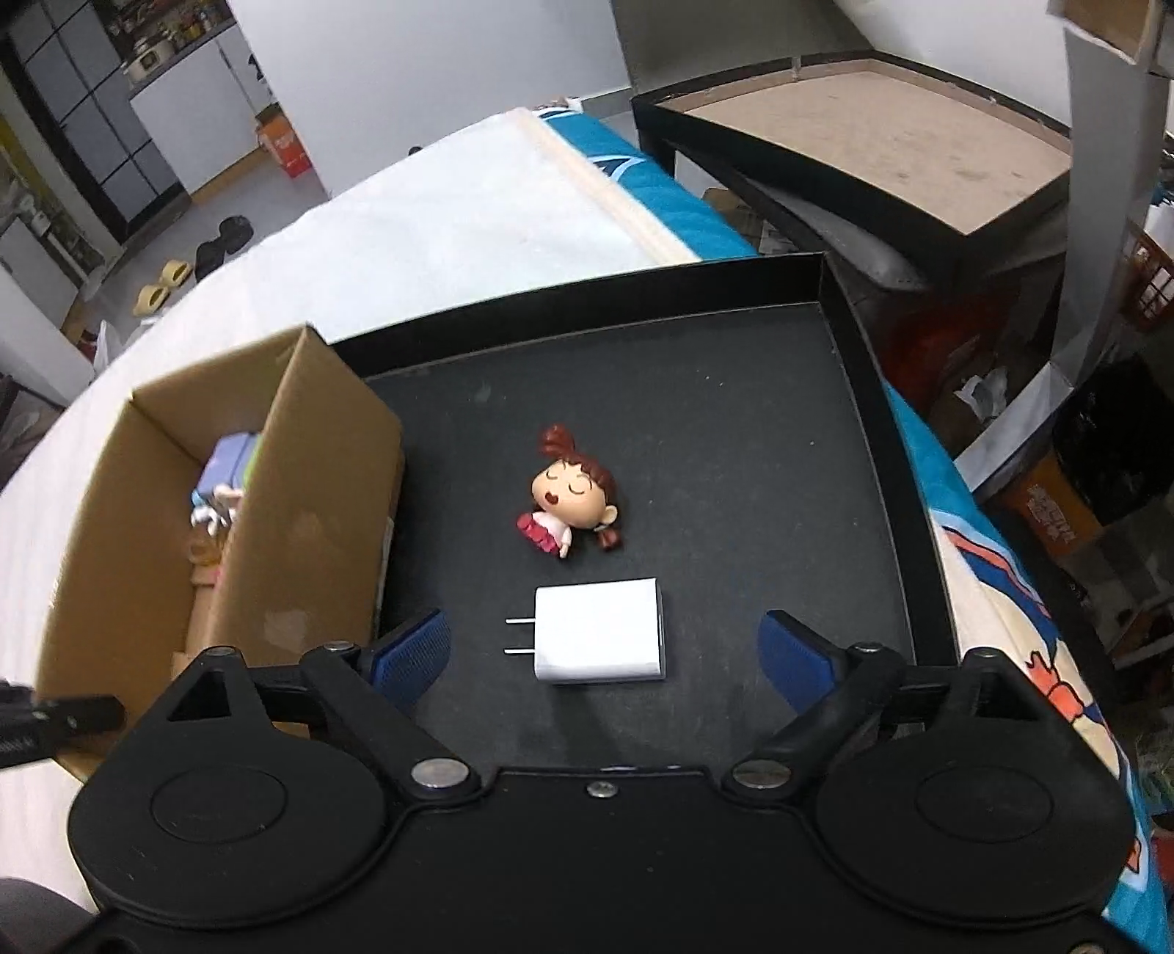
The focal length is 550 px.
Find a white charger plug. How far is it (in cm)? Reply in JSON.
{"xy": [602, 641], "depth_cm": 18.8}
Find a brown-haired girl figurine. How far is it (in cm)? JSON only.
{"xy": [569, 507], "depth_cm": 21.1}
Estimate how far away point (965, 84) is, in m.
0.411
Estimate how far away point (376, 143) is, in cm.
114.3
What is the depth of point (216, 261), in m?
1.346
